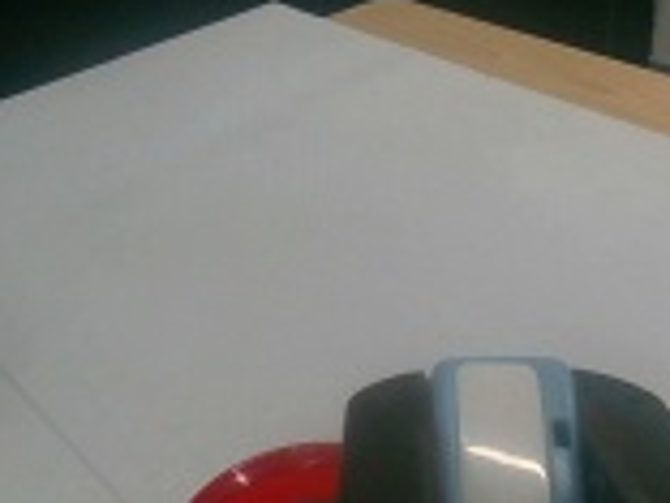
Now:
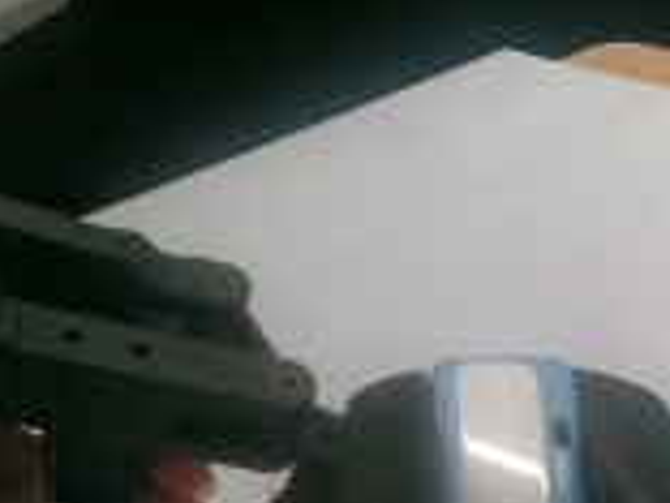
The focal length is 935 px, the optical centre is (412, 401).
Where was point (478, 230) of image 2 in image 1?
[204, 192]
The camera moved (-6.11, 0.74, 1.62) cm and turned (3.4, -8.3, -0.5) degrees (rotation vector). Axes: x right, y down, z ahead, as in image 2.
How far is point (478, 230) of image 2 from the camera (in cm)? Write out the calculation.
Match in image 1: (204, 192)
Lens distortion: small
Corrected for the turn = (204, 192) rotated by (-3.4, 8.3, 0.5) degrees = (346, 252)
Parallax in x = 346 − 478 = -132 px
Pixels from centre = 346 − 412 = -66 px
Depth = (focal length × move right − pixels from centre × move ahead) / parallax = (935 × (-6.11) − (-66) × 1.62) / (-132) = (-5712.85 − (-106.92)) / (-132) = -5605.93 / (-132) = 42.5 cm
